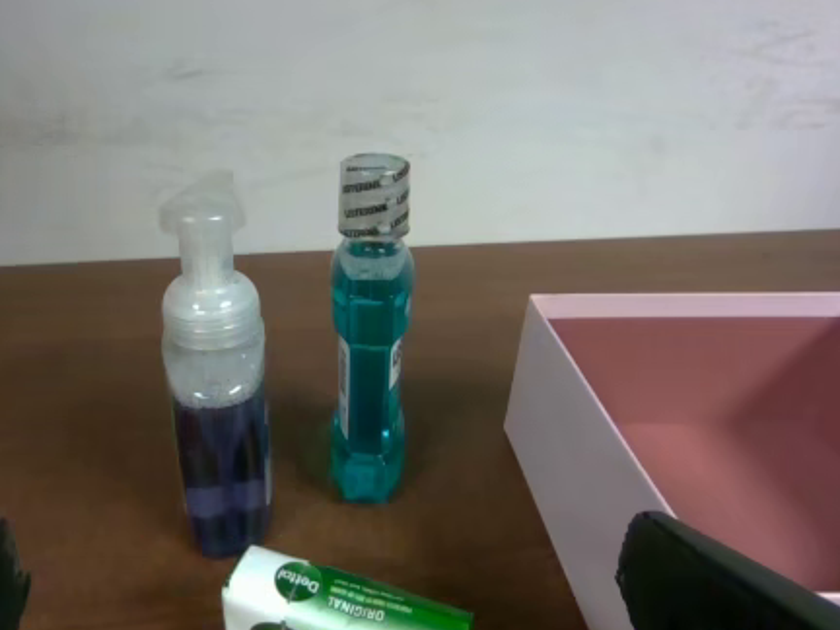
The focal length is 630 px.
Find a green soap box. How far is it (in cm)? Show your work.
Pixel: (347, 619)
Endpoints: (222, 610), (459, 610)
Size in pixels = 459 − 222 = 237 px
True size ≈ 8.3 cm
Depth = focal length × true size / size in pixels = 630 × 8.3 / 237 = 22.1 cm
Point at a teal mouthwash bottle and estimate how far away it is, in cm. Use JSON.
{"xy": [368, 354], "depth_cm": 28.8}
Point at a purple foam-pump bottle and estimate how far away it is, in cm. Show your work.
Pixel: (218, 403)
Endpoints: (166, 367), (263, 362)
Size in pixels = √((263 − 166)² + (367 − 362)²) = 97 px
True size ≈ 4.0 cm
Depth = focal length × true size / size in pixels = 630 × 4.0 / 97 = 26.0 cm
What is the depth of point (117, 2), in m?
0.508
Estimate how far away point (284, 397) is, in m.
0.422
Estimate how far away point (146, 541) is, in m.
0.316
